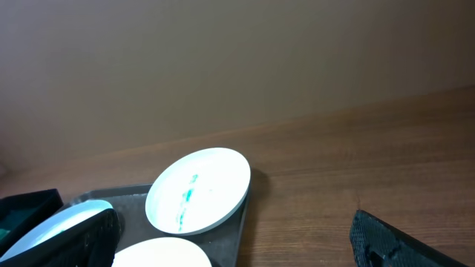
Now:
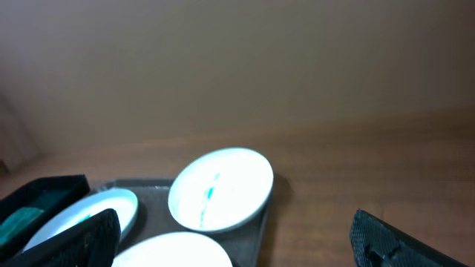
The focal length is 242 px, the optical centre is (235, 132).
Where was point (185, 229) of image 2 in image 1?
[163, 234]
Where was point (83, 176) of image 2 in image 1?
[55, 190]
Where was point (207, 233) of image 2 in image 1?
[186, 236]
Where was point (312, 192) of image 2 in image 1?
[290, 185]
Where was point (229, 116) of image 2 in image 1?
[206, 117]
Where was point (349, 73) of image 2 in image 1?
[319, 67]
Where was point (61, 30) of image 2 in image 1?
[21, 38]
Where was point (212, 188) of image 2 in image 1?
[191, 190]
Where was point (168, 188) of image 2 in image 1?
[146, 194]
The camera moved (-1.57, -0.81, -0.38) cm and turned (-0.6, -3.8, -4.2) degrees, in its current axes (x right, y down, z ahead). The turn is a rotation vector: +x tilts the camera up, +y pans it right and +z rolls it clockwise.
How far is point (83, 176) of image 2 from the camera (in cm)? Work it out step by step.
Match in image 1: (55, 190)
Lens distortion: small
Corrected for the turn = (55, 190) rotated by (0.6, 3.8, 4.2) degrees = (76, 173)
Parallax in x = 76 - 83 = -7 px, too small to triangulate
Depth by eye ~ 53.4 cm
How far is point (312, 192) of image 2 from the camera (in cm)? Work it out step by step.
Match in image 1: (290, 185)
Lens distortion: small
Corrected for the turn = (290, 185) rotated by (0.6, 3.8, 4.2) degrees = (303, 188)
Parallax in x = 303 - 312 = -9 px, too small to triangulate
Depth by eye ~ 38.5 cm
